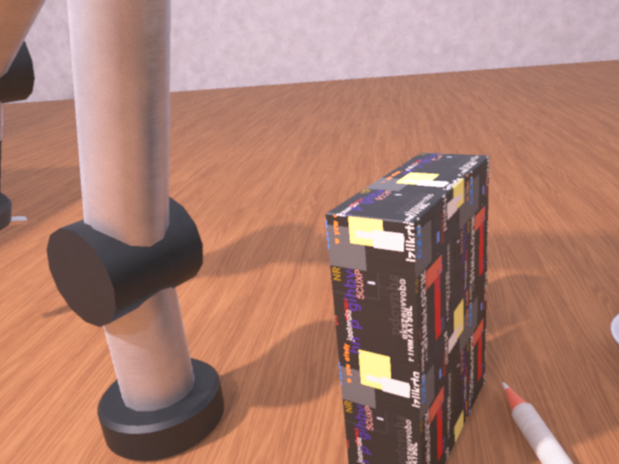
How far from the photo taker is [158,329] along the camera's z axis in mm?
445

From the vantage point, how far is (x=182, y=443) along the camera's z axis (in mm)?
457

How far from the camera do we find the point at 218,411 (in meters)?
0.487

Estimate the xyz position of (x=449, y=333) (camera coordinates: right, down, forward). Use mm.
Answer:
(99, 72, 389)

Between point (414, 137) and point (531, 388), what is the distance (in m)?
1.118

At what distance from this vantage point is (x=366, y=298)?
34.4 cm

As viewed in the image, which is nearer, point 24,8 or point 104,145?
point 104,145

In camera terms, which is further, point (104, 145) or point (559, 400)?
point (559, 400)

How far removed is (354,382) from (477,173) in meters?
0.177

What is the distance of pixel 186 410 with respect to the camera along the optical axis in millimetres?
459

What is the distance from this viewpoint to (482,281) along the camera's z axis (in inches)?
17.87

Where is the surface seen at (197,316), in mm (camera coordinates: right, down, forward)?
(-136, 103, 682)

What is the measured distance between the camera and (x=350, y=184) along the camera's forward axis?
1.153 meters

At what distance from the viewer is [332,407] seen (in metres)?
0.495

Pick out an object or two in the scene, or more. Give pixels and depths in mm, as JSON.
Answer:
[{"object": "box", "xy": [411, 307], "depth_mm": 328}]

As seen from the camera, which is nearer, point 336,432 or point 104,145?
point 104,145

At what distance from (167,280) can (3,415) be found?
0.246 metres

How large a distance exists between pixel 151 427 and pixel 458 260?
0.273 metres
